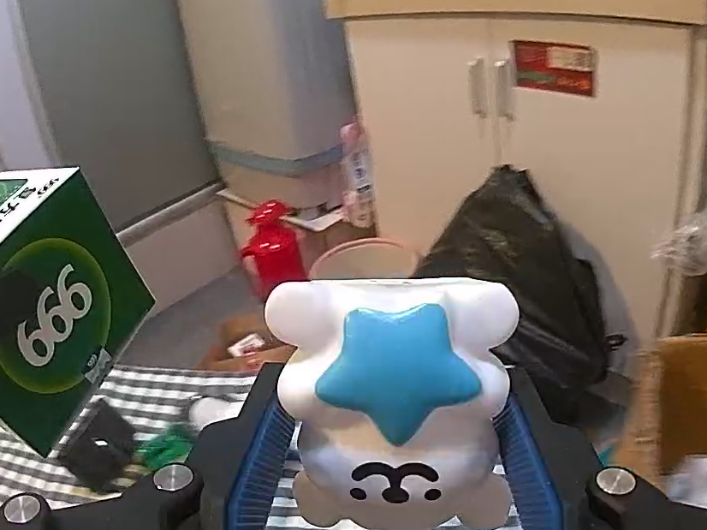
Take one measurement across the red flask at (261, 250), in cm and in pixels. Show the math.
Physical size ≈ 13.9 cm
Opposite edges: (241, 256), (298, 241)
Size in the image = √((298 - 241)² + (256 - 241)²) = 59 px
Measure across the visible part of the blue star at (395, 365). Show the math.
Physical size ≈ 2.5 cm
Opposite edges: (335, 405), (449, 330)
Size in the image = √((449 - 335)² + (405 - 330)²) = 136 px
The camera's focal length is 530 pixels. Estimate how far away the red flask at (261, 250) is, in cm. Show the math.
Distance from the camera = focal length · physical size / size in the image = 530 · 13.9 / 59 = 124.9 cm
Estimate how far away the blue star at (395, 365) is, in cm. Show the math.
Distance from the camera = focal length · physical size / size in the image = 530 · 2.5 / 136 = 9.7 cm
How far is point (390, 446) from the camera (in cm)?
9.3
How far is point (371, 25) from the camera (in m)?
0.977
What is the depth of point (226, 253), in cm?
163.1
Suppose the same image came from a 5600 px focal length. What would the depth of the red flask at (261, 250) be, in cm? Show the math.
Distance from the camera = focal length · physical size / size in the image = 5600 · 13.9 / 59 = 1319.3 cm
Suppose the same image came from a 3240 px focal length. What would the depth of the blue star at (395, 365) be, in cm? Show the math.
Distance from the camera = focal length · physical size / size in the image = 3240 · 2.5 / 136 = 59.6 cm
